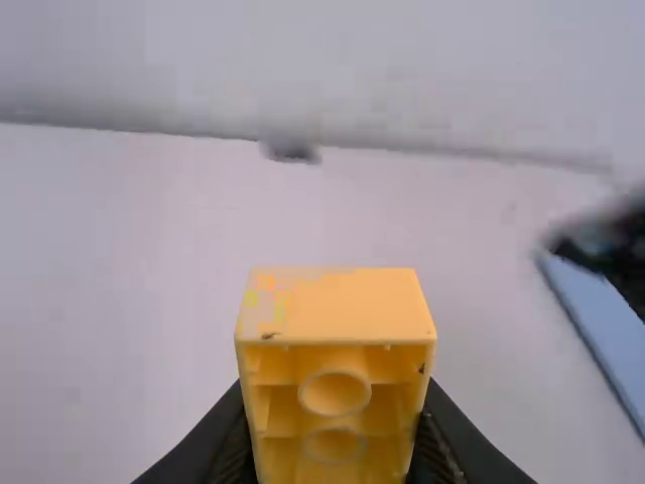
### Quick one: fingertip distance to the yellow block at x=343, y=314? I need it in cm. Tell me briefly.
The yellow block at x=343, y=314 lies roughly 3.4 centimetres from the fingertips.

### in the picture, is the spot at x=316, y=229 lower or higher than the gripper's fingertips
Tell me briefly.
The spot at x=316, y=229 is higher in the picture.

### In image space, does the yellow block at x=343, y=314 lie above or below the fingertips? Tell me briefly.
In the picture, the yellow block at x=343, y=314 is above the fingertips.

